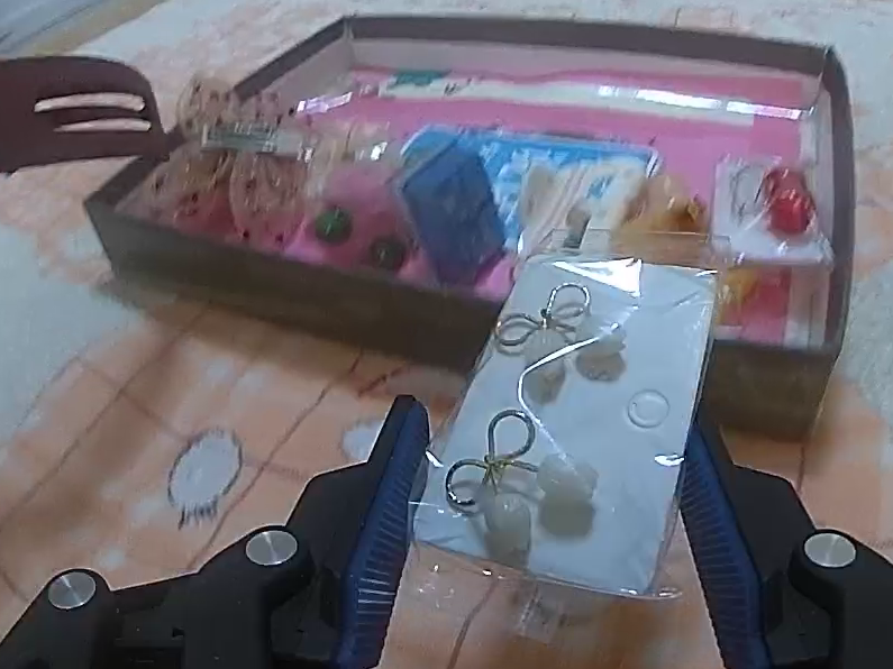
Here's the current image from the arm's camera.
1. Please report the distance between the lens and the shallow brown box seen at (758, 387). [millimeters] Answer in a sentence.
The distance between the lens and the shallow brown box seen at (758, 387) is 179 mm.
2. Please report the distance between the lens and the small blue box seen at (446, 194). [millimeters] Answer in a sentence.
The distance between the lens and the small blue box seen at (446, 194) is 236 mm.
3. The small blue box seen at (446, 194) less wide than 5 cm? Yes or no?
Yes.
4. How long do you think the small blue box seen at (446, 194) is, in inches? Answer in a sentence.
The true length of the small blue box seen at (446, 194), not its pixel size, is 1.8 in.
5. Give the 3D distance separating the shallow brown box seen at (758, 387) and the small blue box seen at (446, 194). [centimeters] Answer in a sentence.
In the real scene, the shallow brown box seen at (758, 387) and the small blue box seen at (446, 194) are separated by 12.2 cm, point to point.
